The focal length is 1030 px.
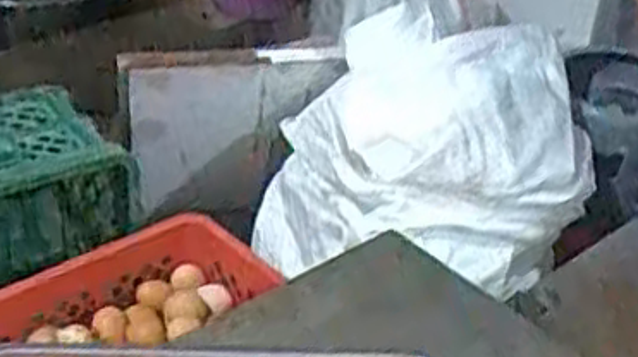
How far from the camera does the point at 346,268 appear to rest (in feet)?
2.941

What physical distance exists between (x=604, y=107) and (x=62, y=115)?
673mm

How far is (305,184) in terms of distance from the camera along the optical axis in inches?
47.11

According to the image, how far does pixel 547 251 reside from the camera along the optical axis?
1120 mm

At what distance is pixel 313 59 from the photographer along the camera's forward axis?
4.251 ft

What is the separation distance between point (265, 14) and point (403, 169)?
1.804 meters

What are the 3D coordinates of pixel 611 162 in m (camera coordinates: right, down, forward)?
(0.363, -0.020, 1.297)

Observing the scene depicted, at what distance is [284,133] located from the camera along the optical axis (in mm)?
1310

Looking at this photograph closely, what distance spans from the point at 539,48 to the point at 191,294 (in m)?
0.499

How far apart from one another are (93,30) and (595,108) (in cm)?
167.7

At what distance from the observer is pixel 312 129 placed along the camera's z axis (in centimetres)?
129.1

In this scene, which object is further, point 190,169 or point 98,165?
point 190,169

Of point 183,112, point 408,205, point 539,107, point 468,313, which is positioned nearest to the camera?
point 468,313

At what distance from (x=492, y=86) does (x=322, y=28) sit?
1616 mm

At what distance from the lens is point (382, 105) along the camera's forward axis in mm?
1224

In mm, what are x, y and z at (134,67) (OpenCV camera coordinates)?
(-218, -132, 1224)

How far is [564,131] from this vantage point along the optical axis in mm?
1165

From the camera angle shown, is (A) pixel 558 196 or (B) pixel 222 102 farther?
(B) pixel 222 102

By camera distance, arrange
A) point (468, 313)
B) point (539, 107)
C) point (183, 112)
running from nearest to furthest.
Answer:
point (468, 313) → point (539, 107) → point (183, 112)

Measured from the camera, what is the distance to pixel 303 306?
868 mm

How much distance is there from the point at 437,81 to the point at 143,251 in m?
0.399

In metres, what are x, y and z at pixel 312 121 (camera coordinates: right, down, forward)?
(-0.009, -0.073, 1.305)

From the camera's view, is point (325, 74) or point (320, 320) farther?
point (325, 74)
